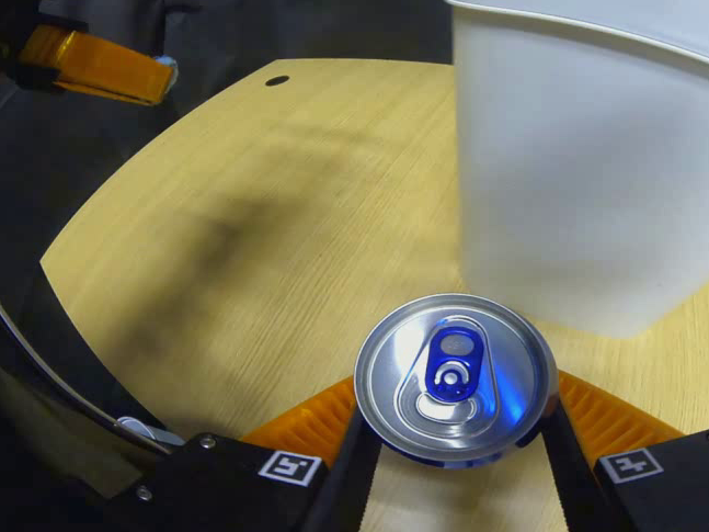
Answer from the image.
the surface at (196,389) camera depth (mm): 272
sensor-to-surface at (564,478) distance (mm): 72
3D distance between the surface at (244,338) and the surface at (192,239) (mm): 165
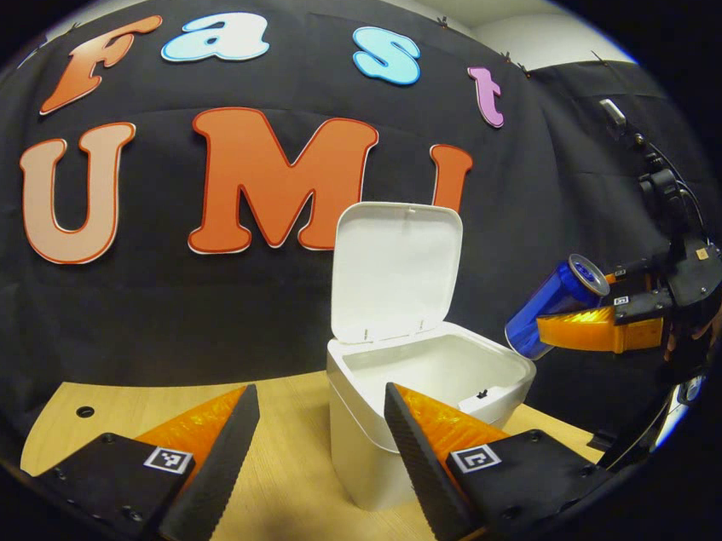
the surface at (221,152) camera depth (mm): 390
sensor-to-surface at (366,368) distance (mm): 365
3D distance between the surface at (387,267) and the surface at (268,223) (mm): 265
